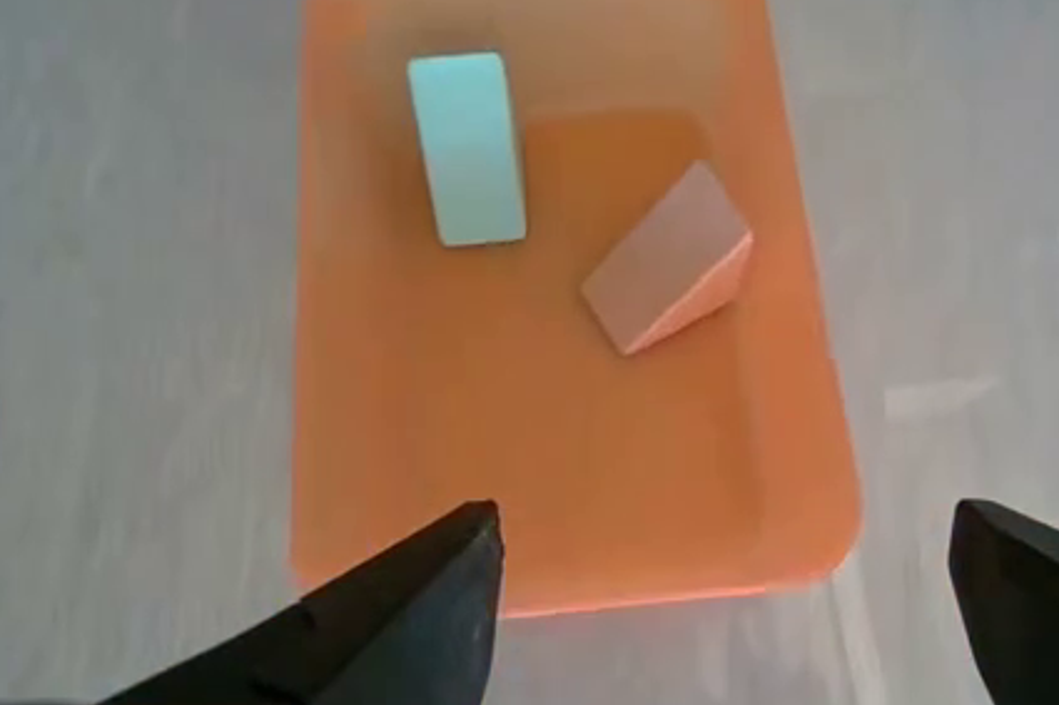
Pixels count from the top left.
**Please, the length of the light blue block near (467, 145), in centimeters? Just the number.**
5.7

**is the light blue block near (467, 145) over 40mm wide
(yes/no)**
No

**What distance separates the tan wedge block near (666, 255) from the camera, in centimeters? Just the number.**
24.5

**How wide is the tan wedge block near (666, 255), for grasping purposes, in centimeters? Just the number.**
3.7

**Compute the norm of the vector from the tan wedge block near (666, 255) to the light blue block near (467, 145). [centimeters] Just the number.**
7.2

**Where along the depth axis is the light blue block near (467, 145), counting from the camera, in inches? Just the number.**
10.0

